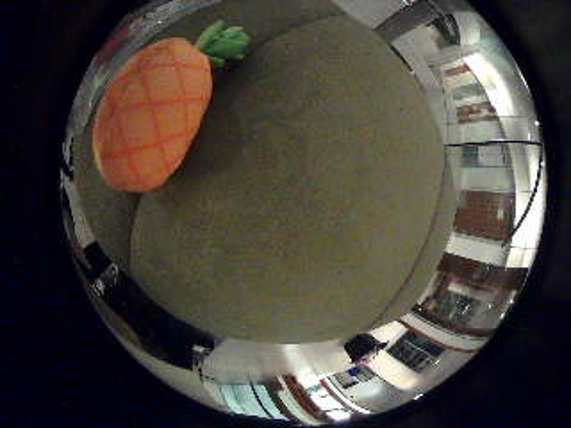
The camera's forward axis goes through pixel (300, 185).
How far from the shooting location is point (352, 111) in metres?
0.15

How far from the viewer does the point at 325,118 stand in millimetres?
141

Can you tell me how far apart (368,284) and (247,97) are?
32.9 centimetres

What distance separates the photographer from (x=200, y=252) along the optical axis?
0.10 metres

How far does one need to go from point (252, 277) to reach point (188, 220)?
0.287 feet

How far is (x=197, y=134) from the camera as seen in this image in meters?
0.10

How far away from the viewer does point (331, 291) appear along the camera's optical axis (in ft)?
0.52

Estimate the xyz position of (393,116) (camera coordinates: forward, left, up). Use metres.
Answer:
(0.190, -0.159, 0.115)

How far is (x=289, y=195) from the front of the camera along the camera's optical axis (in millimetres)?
130

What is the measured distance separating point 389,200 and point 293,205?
0.521ft

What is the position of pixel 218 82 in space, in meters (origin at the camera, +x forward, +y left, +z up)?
(0.097, 0.082, 0.097)

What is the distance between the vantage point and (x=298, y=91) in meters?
0.13

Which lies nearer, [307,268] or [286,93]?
[286,93]

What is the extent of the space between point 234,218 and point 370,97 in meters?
0.24

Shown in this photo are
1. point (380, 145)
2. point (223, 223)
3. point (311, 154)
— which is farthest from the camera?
point (380, 145)

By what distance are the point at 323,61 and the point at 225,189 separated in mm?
195

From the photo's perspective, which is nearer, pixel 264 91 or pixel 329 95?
pixel 264 91

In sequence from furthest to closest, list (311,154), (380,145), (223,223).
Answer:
(380,145), (311,154), (223,223)

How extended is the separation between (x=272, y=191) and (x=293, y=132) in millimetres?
61

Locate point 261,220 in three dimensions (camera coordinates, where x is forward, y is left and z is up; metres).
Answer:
(0.122, 0.039, -0.035)

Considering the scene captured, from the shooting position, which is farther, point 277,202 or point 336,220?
point 336,220

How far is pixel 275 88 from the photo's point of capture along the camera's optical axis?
11.7cm

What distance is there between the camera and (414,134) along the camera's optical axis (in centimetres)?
22.3
